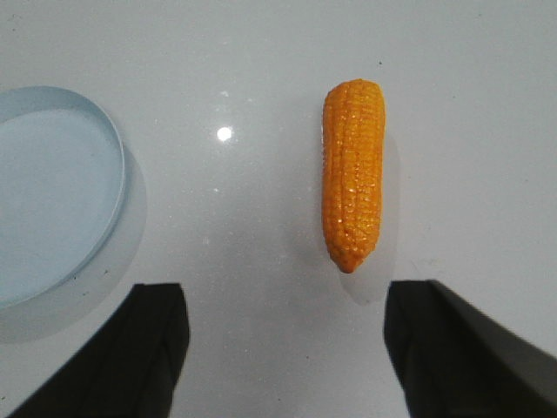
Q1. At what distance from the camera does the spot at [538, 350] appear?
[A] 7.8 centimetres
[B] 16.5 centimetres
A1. A

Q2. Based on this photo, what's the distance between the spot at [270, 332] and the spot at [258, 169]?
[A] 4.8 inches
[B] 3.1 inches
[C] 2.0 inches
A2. A

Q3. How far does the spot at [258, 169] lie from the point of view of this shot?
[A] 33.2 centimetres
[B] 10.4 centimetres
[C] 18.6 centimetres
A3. A

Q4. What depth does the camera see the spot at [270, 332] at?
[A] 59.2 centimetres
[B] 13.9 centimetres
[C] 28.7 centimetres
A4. C

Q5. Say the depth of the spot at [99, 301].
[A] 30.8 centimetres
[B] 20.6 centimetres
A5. A

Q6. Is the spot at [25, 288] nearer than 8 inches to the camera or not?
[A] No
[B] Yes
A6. A

